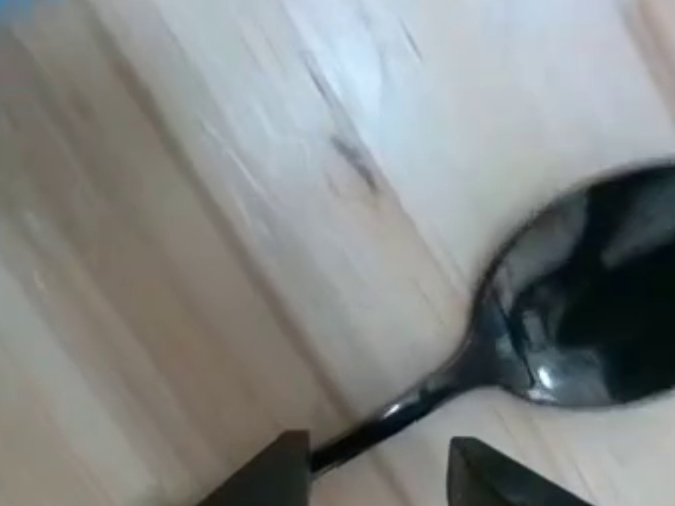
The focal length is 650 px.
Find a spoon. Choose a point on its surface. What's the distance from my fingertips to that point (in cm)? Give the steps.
Where the fingertips would meet: pixel (382, 462), depth ≈ 10.9 cm
Spoon: pixel (664, 261), depth ≈ 11.0 cm
Forward = object depth - fingertip depth = 11.0 - 10.9 = 0.1 cm
Right of the fingertips ≈ 4.8 cm
Down from the fingertips ≈ -3.4 cm
Distance = sqrt(forward^2 + right^2 + down^2) = sqrt(0.1^2 + 4.8^2 + (-3.4)^2) = 5.9 cm
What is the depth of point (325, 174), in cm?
10.9
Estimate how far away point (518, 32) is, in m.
0.109
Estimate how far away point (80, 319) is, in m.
0.108
